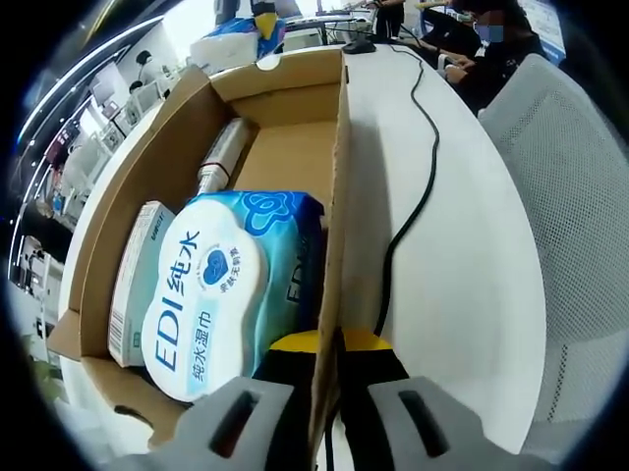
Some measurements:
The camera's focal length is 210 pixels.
What depth would a depth sensor at the camera report for the spot at pixel 465,222?
0.139 m
how far away is the spot at pixel 263,332 from the spot at pixel 322,104
0.216 m
When you look at this photo, can you tell me which of the two, the spot at pixel 479,149 or the spot at pixel 283,301, is positioned farther away from the camera that took it?
The spot at pixel 479,149
How far is the spot at pixel 309,238 from me, looking through this camera?
0.111 m
How far off is the spot at pixel 479,149 from the spot at pixel 465,222?
0.112 m
camera to the spot at pixel 263,332 distance pls
0.078 m
